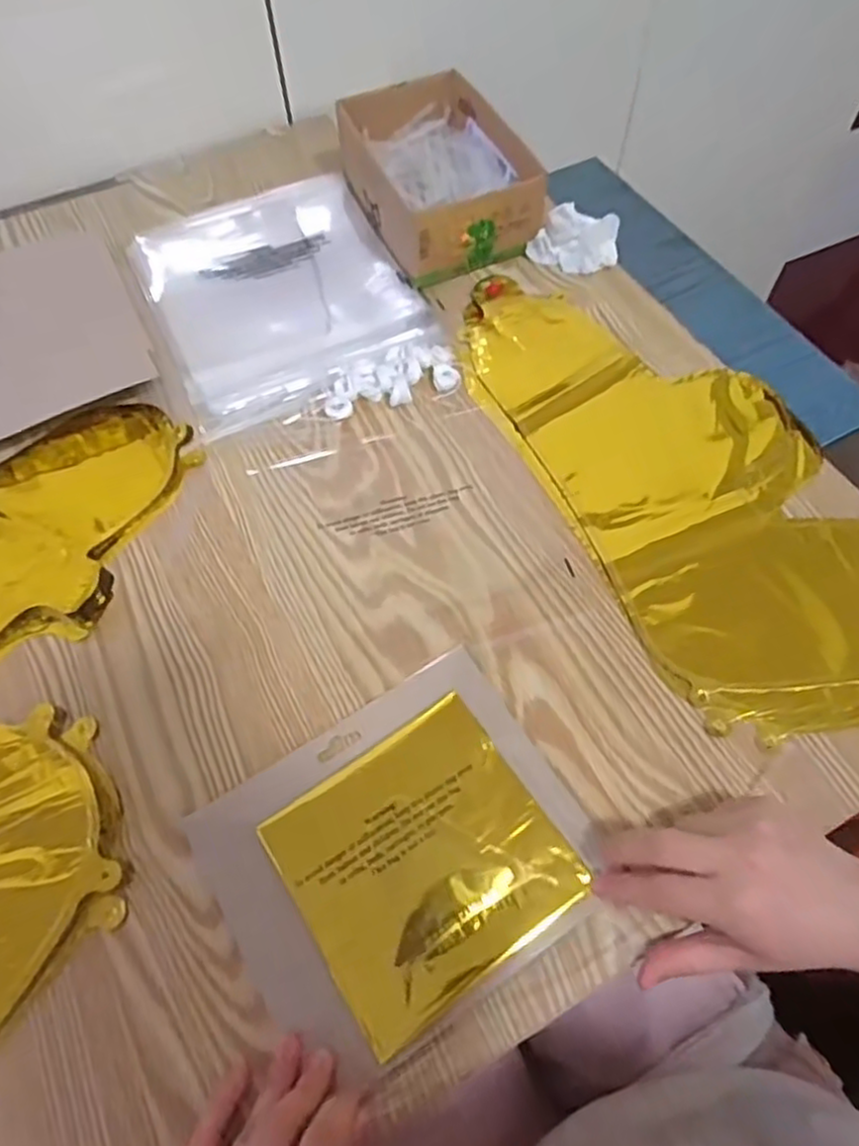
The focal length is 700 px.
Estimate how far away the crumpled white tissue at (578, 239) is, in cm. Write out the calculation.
Endpoints: (525, 251), (617, 250)
Physical size ≈ 8.0 cm
Size in pixels = √((617 - 525)² + (251 - 250)²) = 92 px
Distance from the camera = focal length × physical size / size in pixels = 700 × 8.0 / 92 = 60.9 cm
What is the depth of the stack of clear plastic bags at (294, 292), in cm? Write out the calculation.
Endpoints: (180, 383), (428, 304)
Physical size ≈ 22.4 cm
Size in pixels = √((428 - 180)² + (383 - 304)²) = 260 px
Distance from the camera = focal length × physical size / size in pixels = 700 × 22.4 / 260 = 60.3 cm
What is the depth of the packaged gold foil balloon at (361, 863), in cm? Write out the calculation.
Endpoints: (248, 968), (556, 773)
Physical size ≈ 20.2 cm
Size in pixels = √((556 - 248)² + (968 - 773)²) = 365 px
Distance from the camera = focal length × physical size / size in pixels = 700 × 20.2 / 365 = 38.7 cm
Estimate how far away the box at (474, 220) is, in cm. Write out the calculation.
Endpoints: (412, 80), (477, 268)
Physical size ≈ 17.7 cm
Size in pixels = √((477 - 412)² + (268 - 80)²) = 199 px
Distance from the camera = focal length × physical size / size in pixels = 700 × 17.7 / 199 = 62.3 cm
